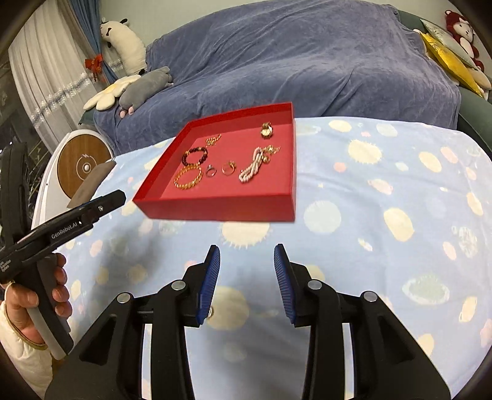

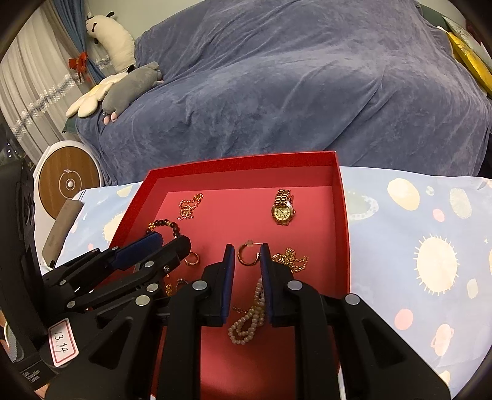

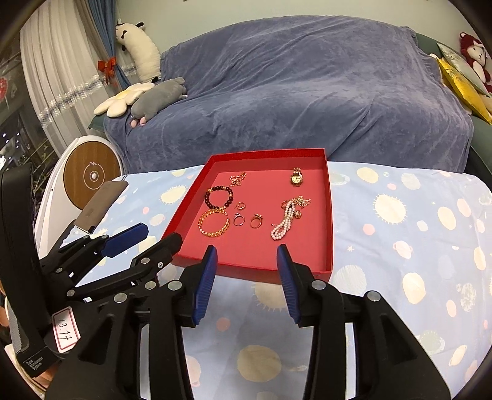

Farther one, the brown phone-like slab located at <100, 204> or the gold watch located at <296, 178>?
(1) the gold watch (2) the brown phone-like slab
2
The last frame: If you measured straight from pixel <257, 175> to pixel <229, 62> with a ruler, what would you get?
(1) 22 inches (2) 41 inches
2
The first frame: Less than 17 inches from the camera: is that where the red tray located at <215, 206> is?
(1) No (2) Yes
2
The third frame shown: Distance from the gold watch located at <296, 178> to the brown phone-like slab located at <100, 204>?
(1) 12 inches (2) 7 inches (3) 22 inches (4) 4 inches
3
